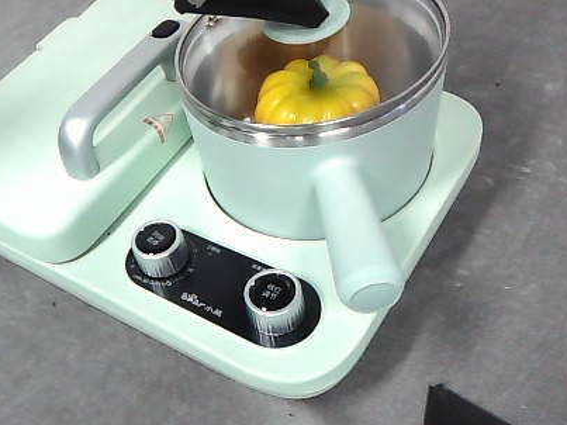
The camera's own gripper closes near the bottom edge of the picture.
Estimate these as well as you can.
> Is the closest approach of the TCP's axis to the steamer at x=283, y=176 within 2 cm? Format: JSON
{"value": false}
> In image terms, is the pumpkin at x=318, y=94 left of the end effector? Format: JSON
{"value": false}
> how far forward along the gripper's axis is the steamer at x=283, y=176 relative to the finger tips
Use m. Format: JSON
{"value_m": 0.240}
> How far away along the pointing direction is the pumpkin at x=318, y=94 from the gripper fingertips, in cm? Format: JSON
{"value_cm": 30.3}
